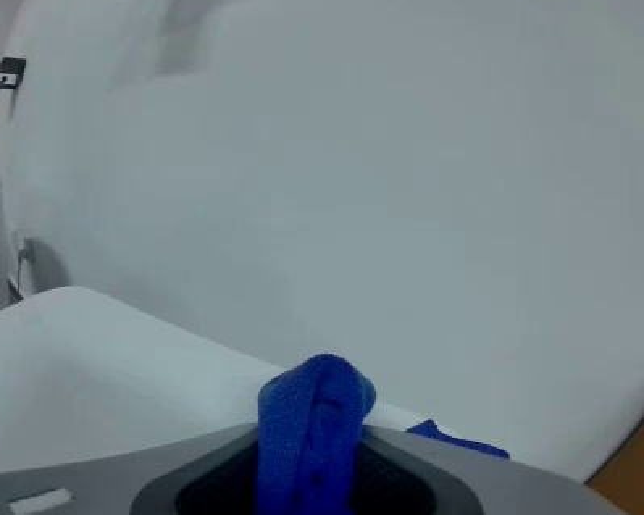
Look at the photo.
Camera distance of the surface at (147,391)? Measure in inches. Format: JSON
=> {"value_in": 4.3}
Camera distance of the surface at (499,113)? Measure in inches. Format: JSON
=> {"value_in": 7.6}
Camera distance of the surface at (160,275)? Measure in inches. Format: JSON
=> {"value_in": 12.8}
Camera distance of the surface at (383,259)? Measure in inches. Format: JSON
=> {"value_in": 9.6}
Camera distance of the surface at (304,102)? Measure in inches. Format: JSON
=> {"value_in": 9.5}
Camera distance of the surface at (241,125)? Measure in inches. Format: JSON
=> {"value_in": 10.4}
